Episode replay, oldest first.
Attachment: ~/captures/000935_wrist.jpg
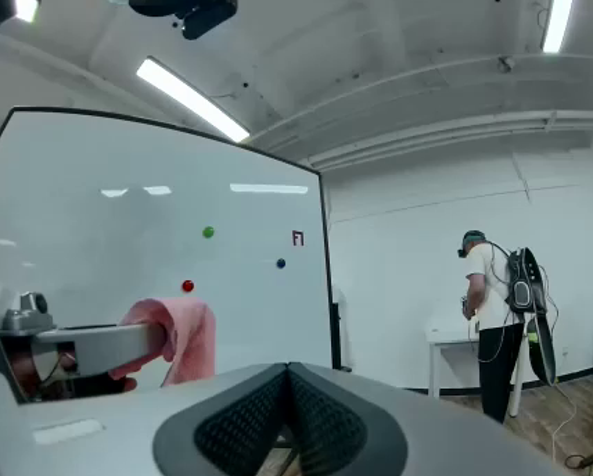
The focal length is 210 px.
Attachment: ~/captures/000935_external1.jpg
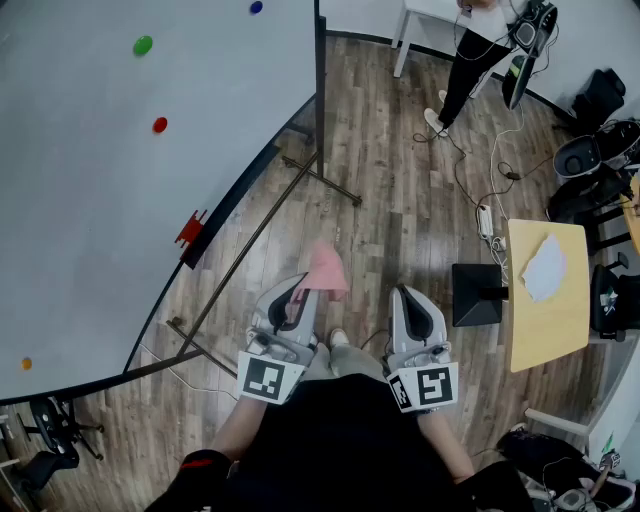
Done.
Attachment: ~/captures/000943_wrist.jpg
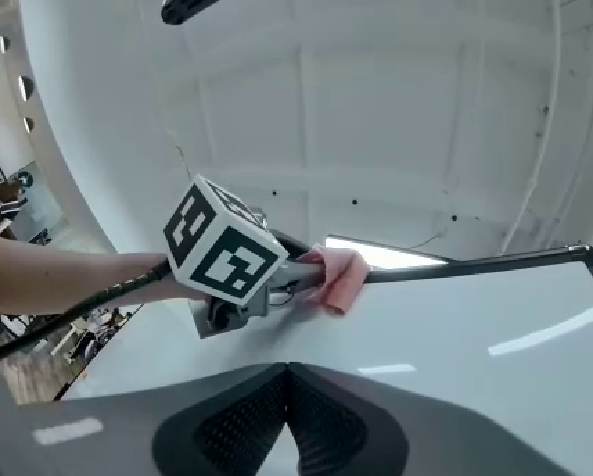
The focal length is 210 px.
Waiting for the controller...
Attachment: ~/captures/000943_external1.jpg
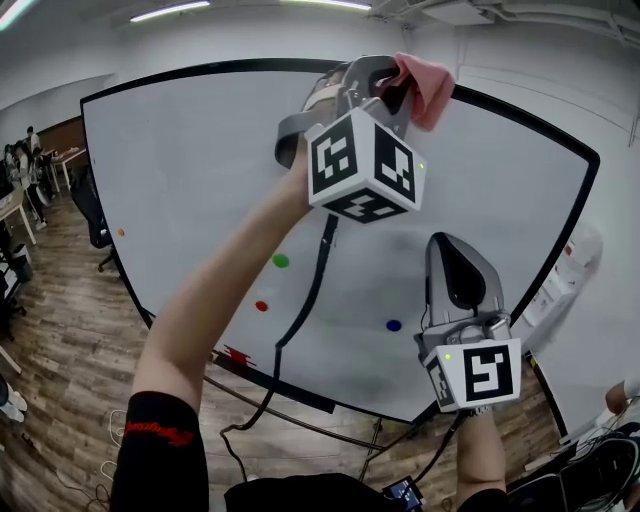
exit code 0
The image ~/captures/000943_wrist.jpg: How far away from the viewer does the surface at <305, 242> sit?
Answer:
9.7 feet
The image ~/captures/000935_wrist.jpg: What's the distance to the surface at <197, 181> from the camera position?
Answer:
2.0 feet
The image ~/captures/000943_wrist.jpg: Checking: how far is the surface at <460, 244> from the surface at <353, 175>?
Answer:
4.6 feet
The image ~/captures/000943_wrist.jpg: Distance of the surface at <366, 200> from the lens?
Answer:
7.4 feet
